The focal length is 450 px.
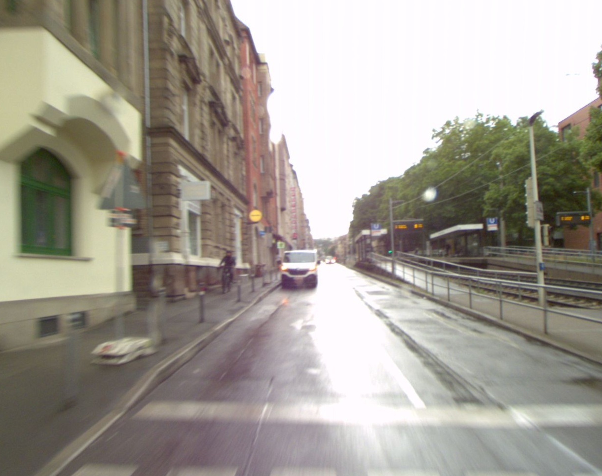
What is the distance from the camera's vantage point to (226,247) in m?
22.6

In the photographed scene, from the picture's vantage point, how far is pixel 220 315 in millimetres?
12165

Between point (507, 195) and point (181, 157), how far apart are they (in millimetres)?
34721

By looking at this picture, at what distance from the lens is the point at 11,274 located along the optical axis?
6970mm

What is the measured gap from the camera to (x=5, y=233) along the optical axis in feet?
22.6

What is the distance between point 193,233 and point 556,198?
1329 inches

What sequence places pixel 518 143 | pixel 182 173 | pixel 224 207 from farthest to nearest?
pixel 518 143 → pixel 224 207 → pixel 182 173

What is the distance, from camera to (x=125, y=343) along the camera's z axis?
8143mm

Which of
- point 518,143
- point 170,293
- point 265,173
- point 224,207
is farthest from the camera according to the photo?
point 518,143

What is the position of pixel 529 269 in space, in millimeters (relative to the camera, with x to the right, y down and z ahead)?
(14532, 2080, 28578)

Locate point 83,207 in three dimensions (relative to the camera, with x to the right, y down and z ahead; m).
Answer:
(-4.46, -0.60, 9.25)

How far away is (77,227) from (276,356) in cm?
499

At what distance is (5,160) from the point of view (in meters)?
6.73

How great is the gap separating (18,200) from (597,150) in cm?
2904

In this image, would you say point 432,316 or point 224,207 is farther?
point 224,207

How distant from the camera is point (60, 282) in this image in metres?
8.21

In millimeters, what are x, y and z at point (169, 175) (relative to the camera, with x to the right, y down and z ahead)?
(-4154, -1943, 14319)

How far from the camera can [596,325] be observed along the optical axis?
10.3 m

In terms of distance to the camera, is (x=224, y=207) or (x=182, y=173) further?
(x=224, y=207)

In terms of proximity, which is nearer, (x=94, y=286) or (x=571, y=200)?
(x=94, y=286)

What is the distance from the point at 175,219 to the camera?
14.5 meters

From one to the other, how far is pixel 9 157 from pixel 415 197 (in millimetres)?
54523

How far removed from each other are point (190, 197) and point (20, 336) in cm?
835
